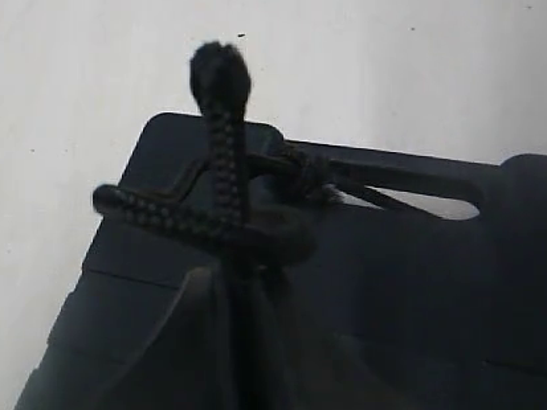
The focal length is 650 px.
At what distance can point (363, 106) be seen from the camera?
41.4 cm

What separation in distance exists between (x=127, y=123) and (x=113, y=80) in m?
0.047

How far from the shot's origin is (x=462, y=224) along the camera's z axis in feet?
0.954

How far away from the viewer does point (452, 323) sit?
0.883 ft

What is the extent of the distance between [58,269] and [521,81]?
30.3 centimetres

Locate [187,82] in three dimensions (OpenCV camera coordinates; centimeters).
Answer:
(-6.1, -8.7, 45.7)

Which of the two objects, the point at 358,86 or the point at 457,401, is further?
the point at 358,86

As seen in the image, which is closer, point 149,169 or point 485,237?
point 485,237

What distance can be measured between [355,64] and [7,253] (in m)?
0.259

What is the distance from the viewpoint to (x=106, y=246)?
32.2 cm

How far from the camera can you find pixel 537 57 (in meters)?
0.406

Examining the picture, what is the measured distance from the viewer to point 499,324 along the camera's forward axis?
265 millimetres

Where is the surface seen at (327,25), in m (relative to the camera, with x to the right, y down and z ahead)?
(0.038, -0.126, 0.455)

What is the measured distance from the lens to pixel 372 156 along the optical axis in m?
0.331

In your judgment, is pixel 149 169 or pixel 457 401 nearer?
pixel 457 401

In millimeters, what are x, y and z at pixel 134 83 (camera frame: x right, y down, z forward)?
(-102, -89, 468)

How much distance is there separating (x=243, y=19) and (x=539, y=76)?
0.206 meters

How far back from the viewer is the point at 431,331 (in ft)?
0.884

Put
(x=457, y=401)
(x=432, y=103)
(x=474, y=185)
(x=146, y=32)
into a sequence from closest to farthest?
(x=457, y=401) → (x=474, y=185) → (x=432, y=103) → (x=146, y=32)

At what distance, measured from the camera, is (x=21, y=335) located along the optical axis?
0.383 metres

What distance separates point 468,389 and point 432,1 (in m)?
0.283

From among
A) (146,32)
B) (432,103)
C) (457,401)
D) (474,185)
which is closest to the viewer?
(457,401)

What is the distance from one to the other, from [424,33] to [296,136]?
11.3 cm
